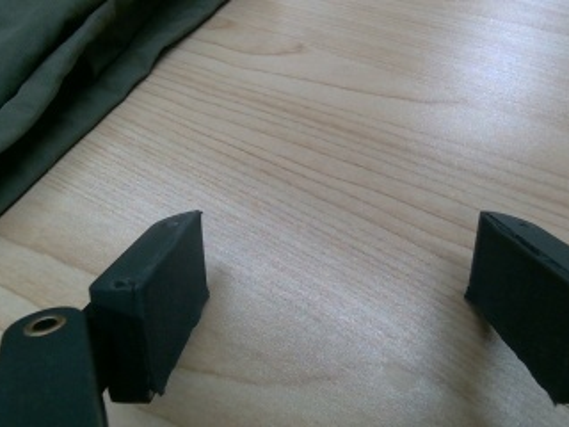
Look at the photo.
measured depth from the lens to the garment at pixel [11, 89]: 12cm
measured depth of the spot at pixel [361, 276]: 10cm
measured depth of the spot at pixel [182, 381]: 9cm
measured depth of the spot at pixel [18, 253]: 11cm
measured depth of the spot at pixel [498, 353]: 9cm
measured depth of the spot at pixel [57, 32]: 12cm
